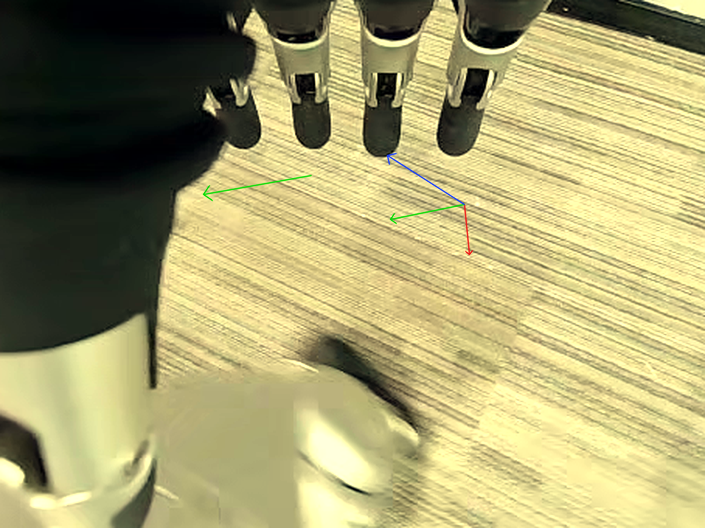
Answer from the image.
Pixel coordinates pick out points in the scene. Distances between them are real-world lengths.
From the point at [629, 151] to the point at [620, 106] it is 61mm.
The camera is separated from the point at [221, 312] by 653mm.
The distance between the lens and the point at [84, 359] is 72mm.
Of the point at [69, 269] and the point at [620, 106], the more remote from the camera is the point at [620, 106].
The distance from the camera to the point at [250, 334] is 641mm.
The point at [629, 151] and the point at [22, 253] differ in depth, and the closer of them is the point at [22, 253].
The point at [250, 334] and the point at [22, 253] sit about 595mm from each other.
